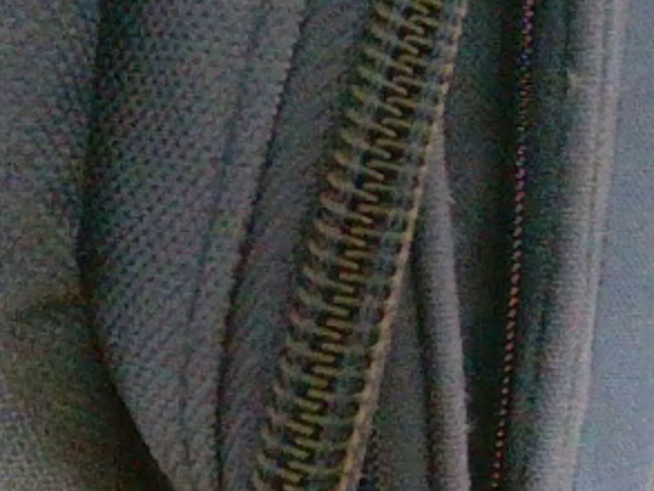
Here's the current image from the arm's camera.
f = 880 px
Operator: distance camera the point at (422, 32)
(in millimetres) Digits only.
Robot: 66
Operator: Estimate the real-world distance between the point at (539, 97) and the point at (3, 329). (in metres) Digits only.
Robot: 0.071
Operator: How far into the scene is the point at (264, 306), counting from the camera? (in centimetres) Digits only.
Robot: 6.9
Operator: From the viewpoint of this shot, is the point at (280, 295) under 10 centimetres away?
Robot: Yes
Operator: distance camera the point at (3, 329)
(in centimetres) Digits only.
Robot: 7.0
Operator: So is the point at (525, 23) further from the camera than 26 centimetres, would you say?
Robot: No
